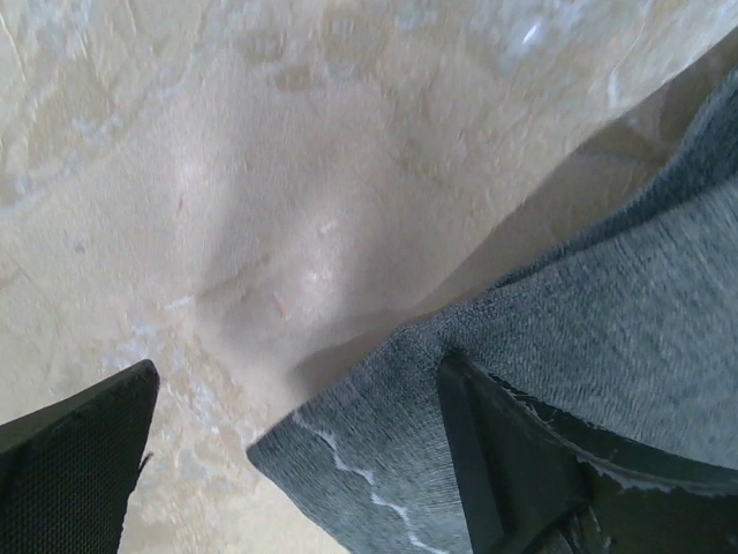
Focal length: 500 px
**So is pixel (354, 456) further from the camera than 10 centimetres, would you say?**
yes

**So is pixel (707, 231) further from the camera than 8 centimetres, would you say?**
yes

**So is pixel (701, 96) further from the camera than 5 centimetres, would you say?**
yes

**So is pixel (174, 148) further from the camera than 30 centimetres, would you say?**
no

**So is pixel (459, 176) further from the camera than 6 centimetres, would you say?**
yes

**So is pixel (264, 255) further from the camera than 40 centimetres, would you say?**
no

